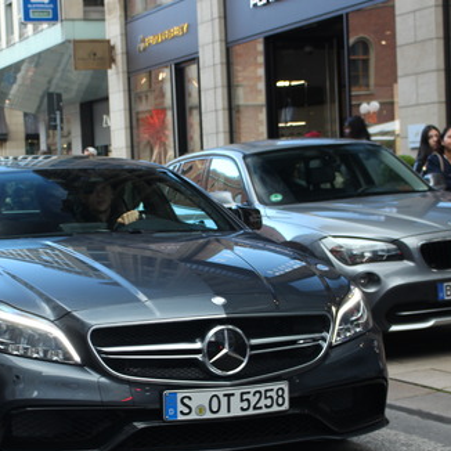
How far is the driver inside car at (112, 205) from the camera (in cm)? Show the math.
Opposite edges: (86, 204), (138, 204)
True size ≈ 27.5 cm
Size in the image = 138 − 86 = 52 px
Focal length ≈ 1150 px
Depth = focal length × true size / size in the image = 1150 × 27.5 / 52 = 608.2 cm
